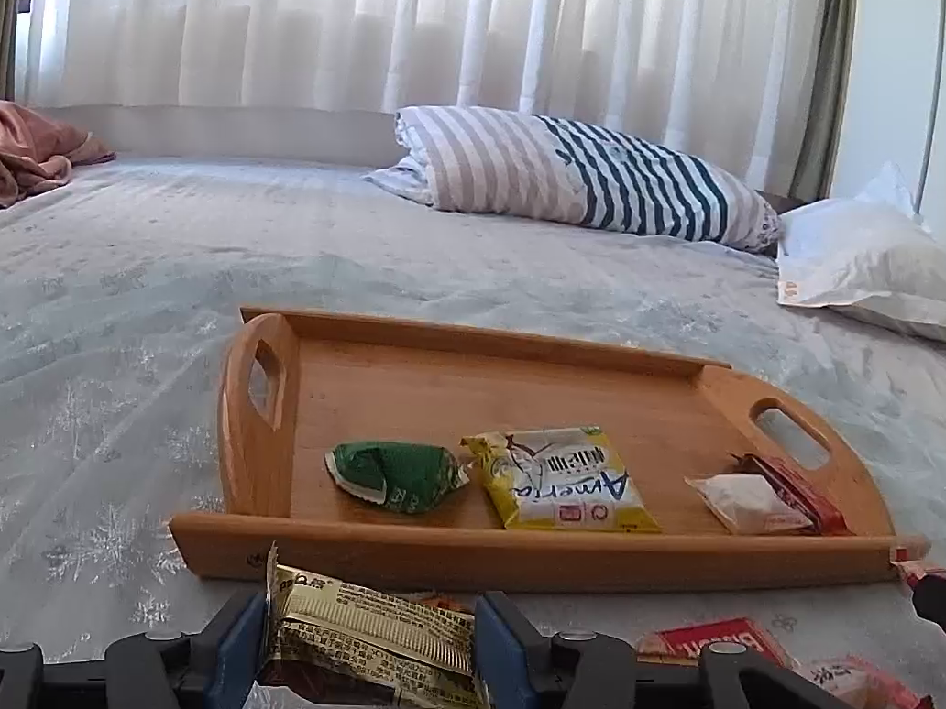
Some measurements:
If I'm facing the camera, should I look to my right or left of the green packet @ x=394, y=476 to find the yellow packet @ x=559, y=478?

left

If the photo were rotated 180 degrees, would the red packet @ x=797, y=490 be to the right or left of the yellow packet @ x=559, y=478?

left

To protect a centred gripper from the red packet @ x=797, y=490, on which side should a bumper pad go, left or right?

right

